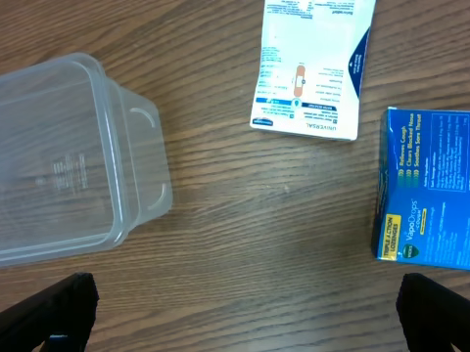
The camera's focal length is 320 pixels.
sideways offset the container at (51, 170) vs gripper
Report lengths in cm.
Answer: 20.5 centimetres left
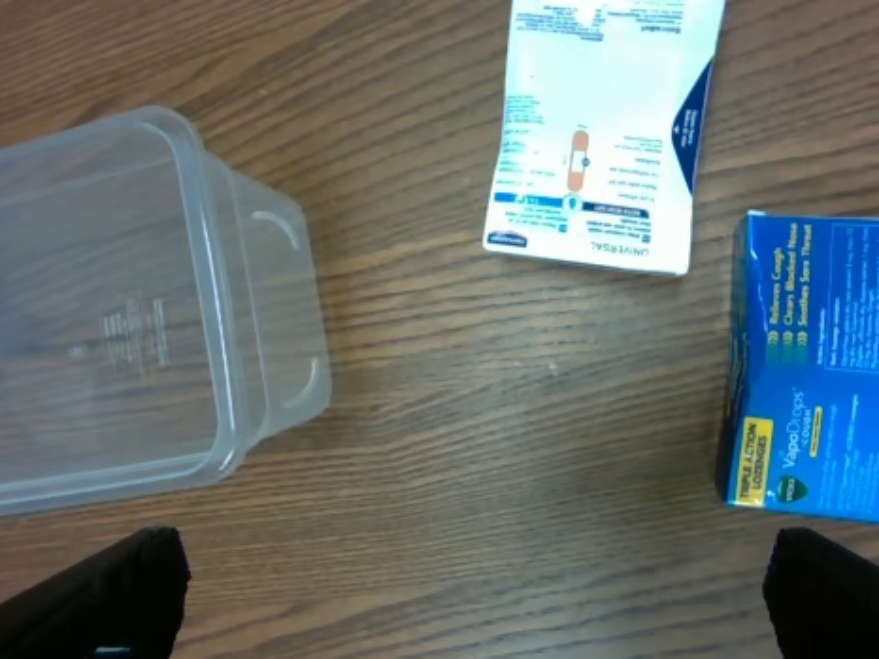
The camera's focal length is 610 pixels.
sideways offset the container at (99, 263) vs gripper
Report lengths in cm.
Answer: 20.5 centimetres left
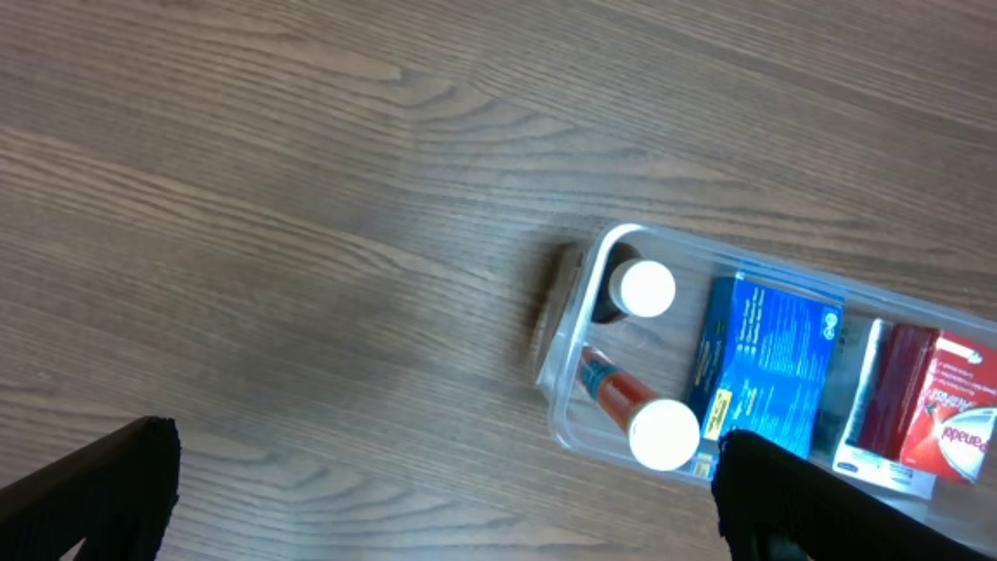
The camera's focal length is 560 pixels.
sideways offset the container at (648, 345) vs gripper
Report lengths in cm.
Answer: 14.8 centimetres right
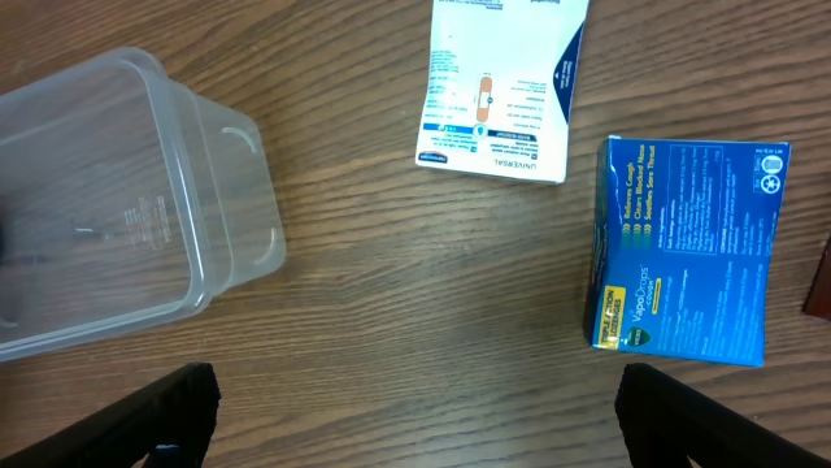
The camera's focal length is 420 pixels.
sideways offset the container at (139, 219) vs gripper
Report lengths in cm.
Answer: 21.1 centimetres left
